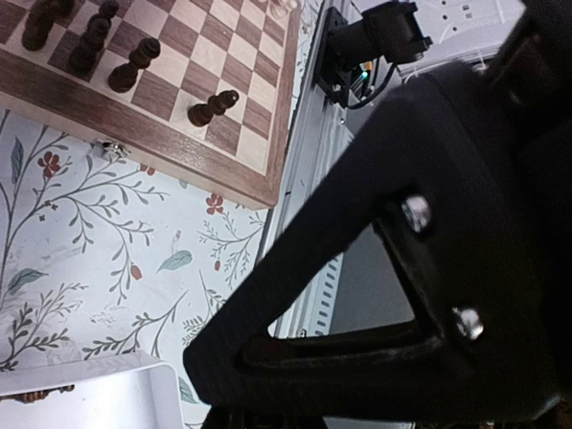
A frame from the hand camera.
### alignment move for the board @ (221, 45)?
Translate 36 millimeters to the left and 118 millimeters up.

### How far in the gripper's pointing direction does the dark brown chessman @ (124, 77) lie beyond the fingertips?
Something like 132 millimeters.

### Would you need to slide right to line up with the dark brown chessman @ (124, 77)? Yes or no?
No.

